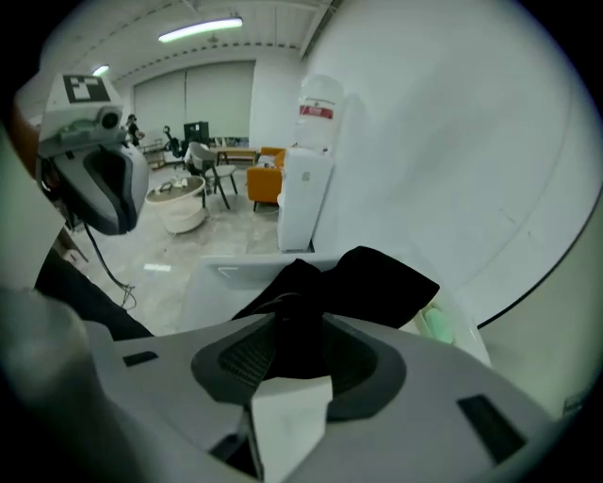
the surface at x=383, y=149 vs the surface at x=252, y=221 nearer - The surface at x=383, y=149.
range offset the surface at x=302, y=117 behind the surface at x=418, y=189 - 343 mm.
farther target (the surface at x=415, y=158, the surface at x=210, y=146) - The surface at x=210, y=146.
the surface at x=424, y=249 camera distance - 312 mm.
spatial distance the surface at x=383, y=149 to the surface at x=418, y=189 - 239 mm.
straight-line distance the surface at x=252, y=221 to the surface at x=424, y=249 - 1516 mm.
